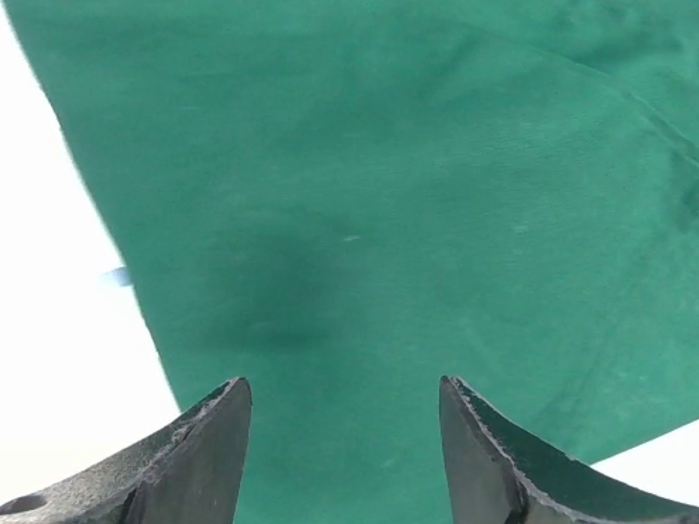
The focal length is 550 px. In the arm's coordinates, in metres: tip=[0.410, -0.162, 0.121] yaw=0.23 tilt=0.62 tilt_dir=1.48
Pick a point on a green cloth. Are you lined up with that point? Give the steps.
Green cloth: pixel (377, 173)
Going straight down, the gripper lands at: (318, 323)
Offset right in the picture ≈ 0.023 m
Offset up in the picture ≈ 0.053 m
Picture right, in the arm's axes = (cos(yaw), sin(yaw)) = (cos(0.23), sin(0.23)) = (0.974, 0.228)
Picture up, in the arm's axes = (-sin(yaw), cos(yaw)) = (-0.228, 0.974)
Move = offset right × picture right + offset up × picture up = 0.023 × (0.974, 0.228) + 0.053 × (-0.228, 0.974) = (0.010, 0.057) m
New position = tip + move = (0.410, -0.162) + (0.010, 0.057) = (0.420, -0.105) m
Distance to move = √(0.010² + 0.057²) = 0.058 m
Lined up (within 0.02 m)? 0.058 ≥ 0.02, so no
